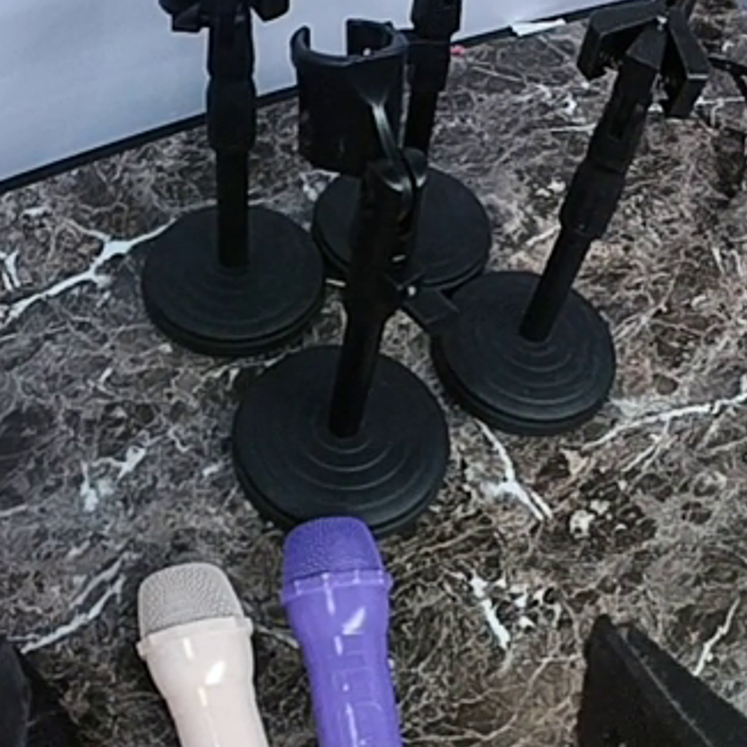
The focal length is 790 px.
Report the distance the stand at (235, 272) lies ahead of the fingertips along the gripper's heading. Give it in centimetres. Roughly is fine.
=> 35
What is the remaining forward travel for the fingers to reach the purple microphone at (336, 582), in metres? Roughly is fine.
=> 0.16
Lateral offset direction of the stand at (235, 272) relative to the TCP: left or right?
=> left
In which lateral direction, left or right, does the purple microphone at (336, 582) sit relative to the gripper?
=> right
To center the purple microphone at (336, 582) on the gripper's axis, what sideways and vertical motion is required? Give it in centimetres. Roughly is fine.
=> 2 right and 16 down
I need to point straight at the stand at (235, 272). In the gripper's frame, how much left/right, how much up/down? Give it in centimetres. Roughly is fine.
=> 3 left and 10 down
